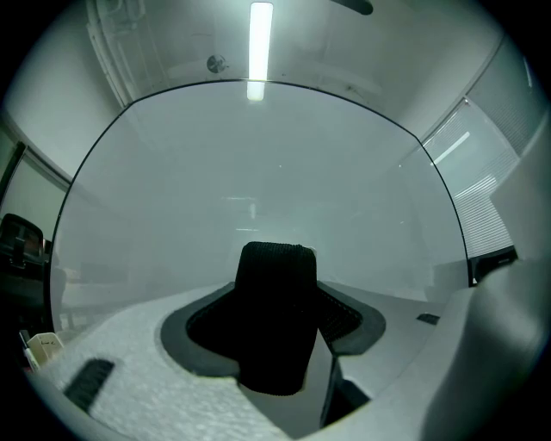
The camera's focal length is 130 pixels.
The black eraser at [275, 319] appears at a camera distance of 0.084 metres.
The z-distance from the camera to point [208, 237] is 0.104 metres.
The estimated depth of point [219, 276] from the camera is 0.095 metres.
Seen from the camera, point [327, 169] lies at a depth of 0.153 metres.
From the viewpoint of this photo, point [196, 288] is 0.088 metres away.
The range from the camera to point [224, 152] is 0.140 metres.
